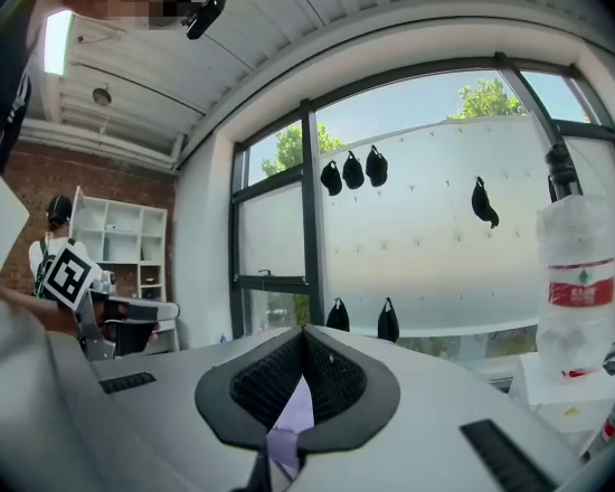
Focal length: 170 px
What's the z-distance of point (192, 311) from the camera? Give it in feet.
5ft
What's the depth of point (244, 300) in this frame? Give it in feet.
5ft
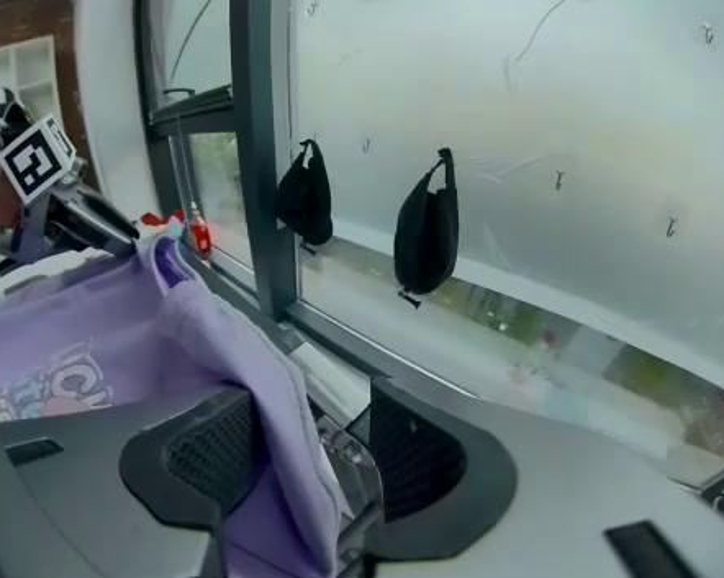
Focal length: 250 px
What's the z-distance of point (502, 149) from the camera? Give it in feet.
1ft
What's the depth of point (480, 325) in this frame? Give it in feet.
2ft
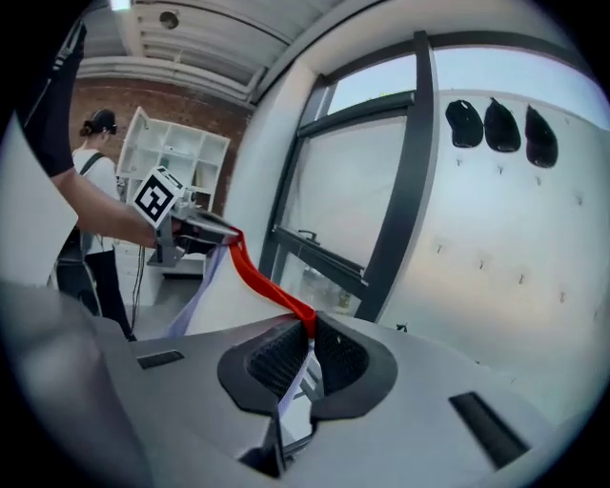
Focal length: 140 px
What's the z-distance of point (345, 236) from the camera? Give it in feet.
2ft
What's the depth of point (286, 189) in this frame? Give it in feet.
3ft
